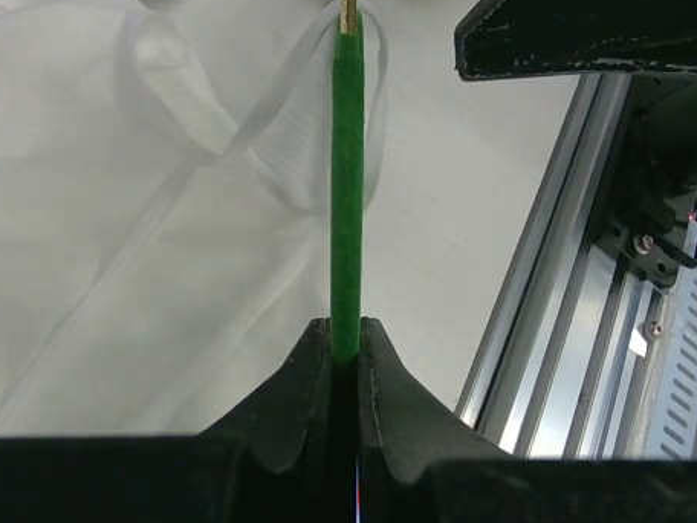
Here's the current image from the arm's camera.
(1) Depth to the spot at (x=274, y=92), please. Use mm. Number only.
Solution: 294
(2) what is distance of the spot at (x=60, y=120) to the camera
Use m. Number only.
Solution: 0.243
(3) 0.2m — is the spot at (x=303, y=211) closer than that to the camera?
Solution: No
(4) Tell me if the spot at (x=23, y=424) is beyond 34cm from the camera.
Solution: No
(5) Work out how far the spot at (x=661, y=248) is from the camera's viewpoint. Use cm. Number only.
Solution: 37.8
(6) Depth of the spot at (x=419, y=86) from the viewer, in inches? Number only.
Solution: 13.3
